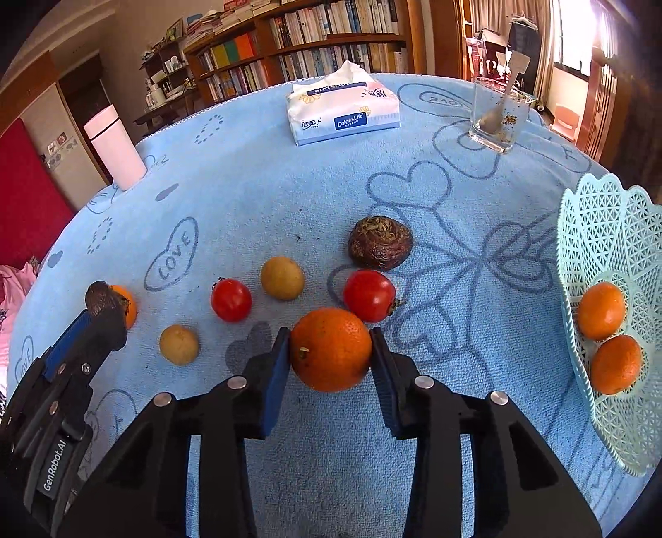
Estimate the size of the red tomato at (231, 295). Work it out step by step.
Real size ≈ 2.6 cm
Edges: (231, 278), (231, 322)
Size in pixels = 322 - 278 = 44 px
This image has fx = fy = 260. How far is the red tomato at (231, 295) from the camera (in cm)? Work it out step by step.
Distance from the camera = focal length · real size / size in pixels = 260 · 2.6 / 44 = 15.4 cm
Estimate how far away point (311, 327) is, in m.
0.104
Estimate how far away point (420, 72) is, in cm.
82.0
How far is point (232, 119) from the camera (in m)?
0.346
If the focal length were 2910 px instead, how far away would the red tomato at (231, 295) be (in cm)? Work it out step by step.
Distance from the camera = focal length · real size / size in pixels = 2910 · 2.6 / 44 = 172.0 cm
